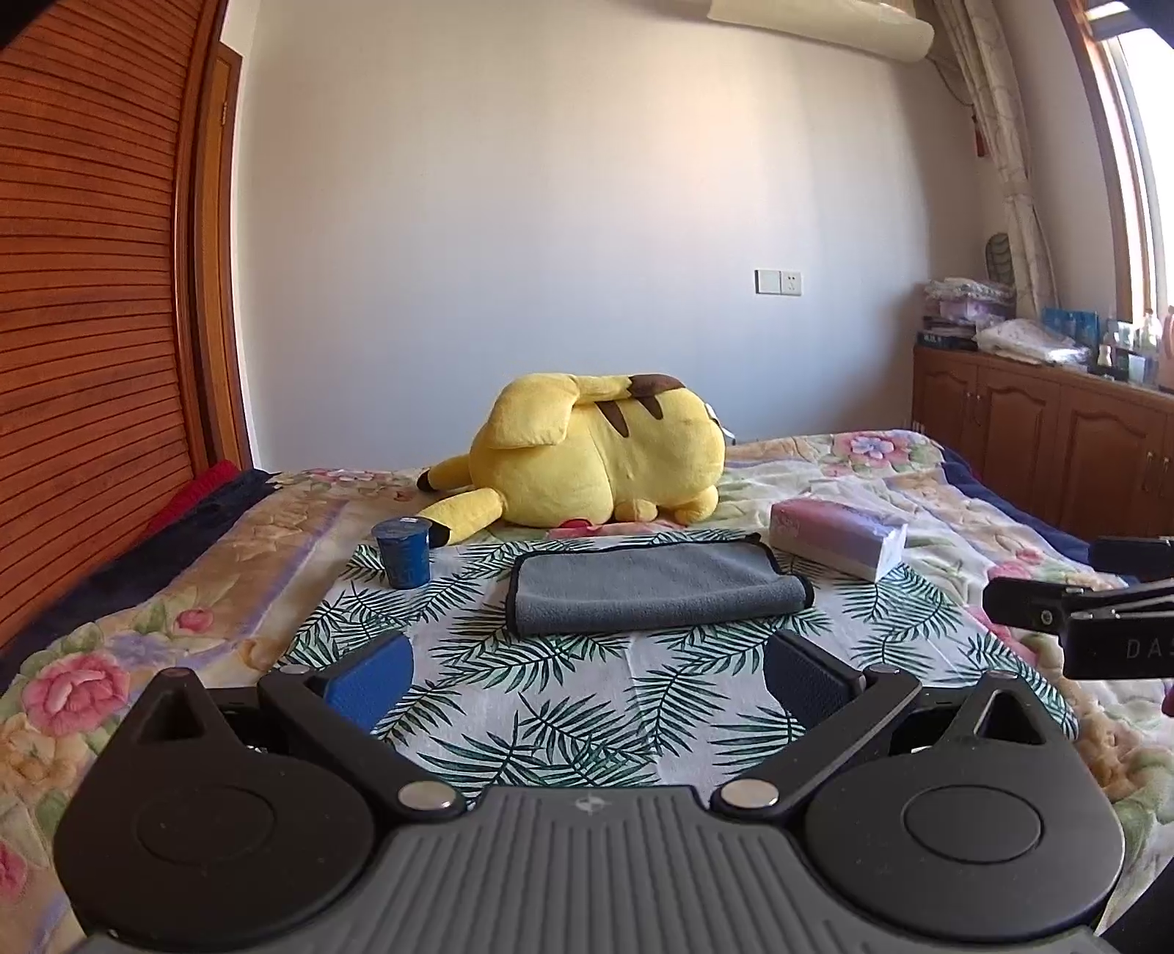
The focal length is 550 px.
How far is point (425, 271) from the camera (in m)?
1.626
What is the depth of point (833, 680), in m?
0.098
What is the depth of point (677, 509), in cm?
83.8
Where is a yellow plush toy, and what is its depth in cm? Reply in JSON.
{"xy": [587, 458], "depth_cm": 78.4}
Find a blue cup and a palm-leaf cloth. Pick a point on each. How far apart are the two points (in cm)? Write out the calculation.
Blue cup: at (403, 552), depth ≈ 56.8 cm
Palm-leaf cloth: at (587, 704), depth ≈ 39.3 cm
Gap in the image plane ≈ 22.5 cm
Depth gap = 56.8 - 39.3 = 17.5 cm
Total distance = sqrt(gap in the image plane^2 + depth gap^2) = sqrt(22.5^2 + 17.5^2) = 28.5 cm
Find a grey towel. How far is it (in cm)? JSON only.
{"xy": [652, 585], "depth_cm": 55.6}
